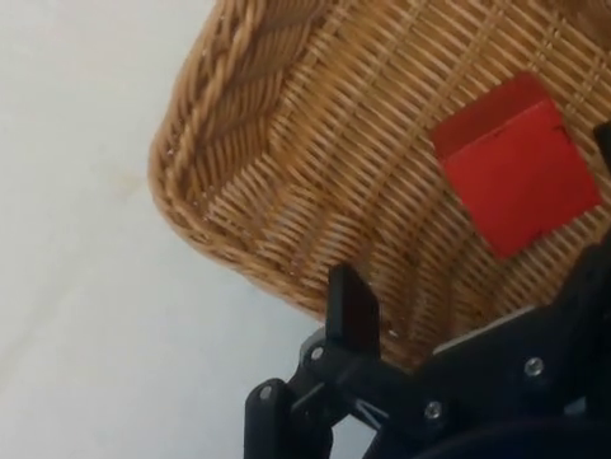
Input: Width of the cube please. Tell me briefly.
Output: About 4.8 centimetres, judging by the image.
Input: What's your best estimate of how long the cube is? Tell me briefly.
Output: Around 6.7 centimetres long.
